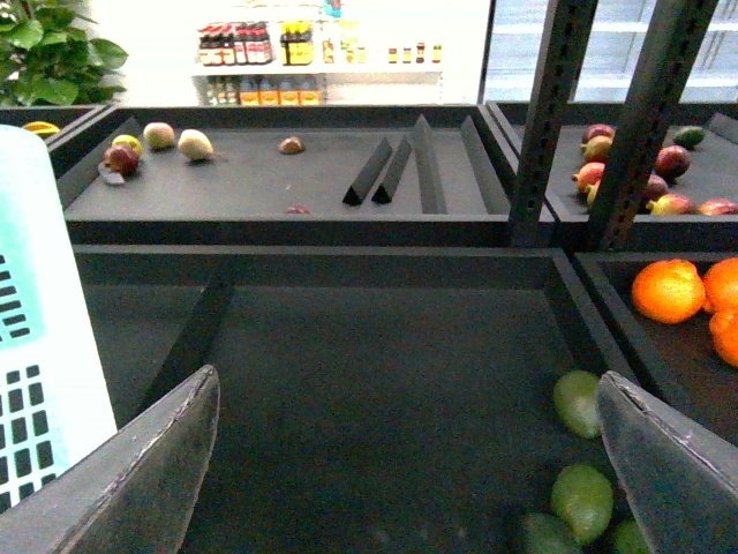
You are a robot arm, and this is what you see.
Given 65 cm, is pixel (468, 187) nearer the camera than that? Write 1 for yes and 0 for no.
0
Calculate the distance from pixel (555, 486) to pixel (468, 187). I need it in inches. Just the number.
30.7
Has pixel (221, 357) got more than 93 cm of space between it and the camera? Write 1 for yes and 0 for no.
0
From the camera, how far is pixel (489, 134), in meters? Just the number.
1.232
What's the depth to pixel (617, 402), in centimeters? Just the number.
9.2
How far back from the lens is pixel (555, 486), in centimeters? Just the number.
48.0
